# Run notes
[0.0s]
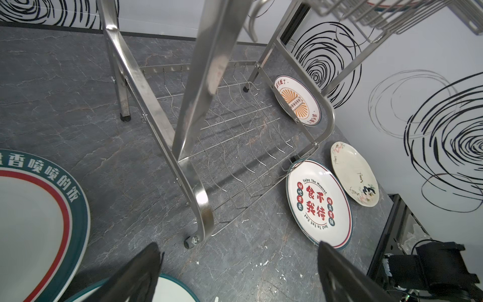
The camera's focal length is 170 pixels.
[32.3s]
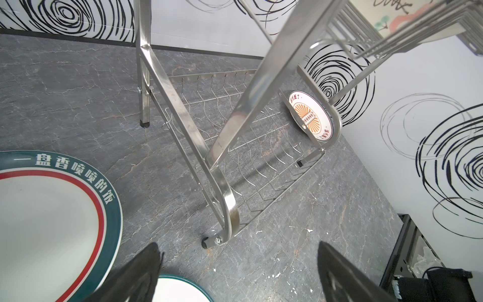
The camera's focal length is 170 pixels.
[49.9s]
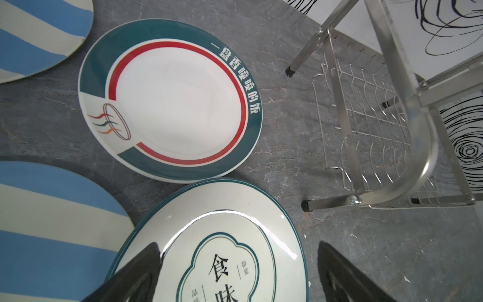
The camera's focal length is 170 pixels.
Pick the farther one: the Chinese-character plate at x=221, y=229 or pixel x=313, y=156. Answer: Pixel x=313, y=156
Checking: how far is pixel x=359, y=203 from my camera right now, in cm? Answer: 17.6 cm
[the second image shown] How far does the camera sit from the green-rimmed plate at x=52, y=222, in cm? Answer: 20.2 cm
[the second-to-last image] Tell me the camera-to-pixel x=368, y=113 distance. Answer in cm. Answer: 63.2 cm
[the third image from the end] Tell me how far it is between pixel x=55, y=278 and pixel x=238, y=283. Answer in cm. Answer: 22.1 cm
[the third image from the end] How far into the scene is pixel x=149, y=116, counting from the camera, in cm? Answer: 15.8 cm
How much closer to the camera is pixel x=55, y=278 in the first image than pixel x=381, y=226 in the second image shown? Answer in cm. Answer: 33.2 cm
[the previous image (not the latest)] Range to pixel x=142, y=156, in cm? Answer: 28.9 cm
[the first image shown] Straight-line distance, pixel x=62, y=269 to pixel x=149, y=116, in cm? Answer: 18.2 cm
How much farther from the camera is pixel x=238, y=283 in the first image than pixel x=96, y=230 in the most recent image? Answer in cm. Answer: 11.2 cm
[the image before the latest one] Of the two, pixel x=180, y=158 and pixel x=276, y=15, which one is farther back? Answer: Pixel x=276, y=15
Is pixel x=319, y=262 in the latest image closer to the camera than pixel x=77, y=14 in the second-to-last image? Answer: Yes
